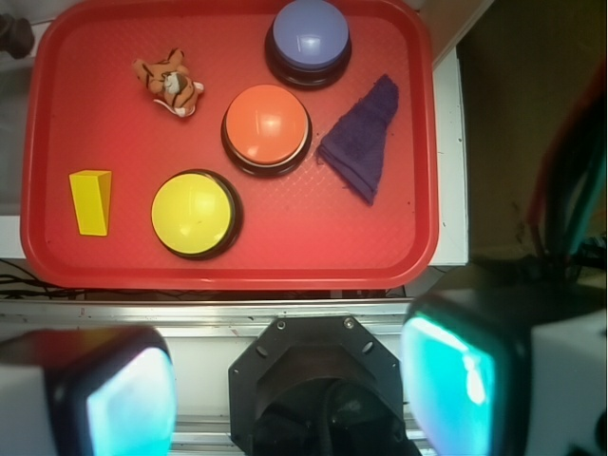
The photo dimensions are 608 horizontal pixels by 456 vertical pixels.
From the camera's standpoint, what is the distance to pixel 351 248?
301 millimetres

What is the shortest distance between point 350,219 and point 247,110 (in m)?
0.138

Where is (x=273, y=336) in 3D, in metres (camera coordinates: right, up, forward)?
(-0.013, -0.086, 0.258)

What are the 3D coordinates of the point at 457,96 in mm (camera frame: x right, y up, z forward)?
(179, 144, 320)

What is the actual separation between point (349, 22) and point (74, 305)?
39.2cm

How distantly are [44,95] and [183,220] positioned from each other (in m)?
0.209

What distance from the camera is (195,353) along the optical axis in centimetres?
29.3

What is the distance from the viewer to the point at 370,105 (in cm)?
30.5

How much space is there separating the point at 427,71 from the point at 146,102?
0.933 feet

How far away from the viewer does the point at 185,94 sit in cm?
28.4

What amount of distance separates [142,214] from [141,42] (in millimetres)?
181

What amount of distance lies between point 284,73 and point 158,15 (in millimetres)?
151

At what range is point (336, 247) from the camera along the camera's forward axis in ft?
0.988

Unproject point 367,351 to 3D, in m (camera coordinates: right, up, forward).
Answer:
(0.064, -0.097, 0.253)

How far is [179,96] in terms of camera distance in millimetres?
283

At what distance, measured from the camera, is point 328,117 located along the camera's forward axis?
1.016 ft

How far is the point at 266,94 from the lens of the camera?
0.910 ft

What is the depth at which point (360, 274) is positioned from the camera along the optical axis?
0.297 meters
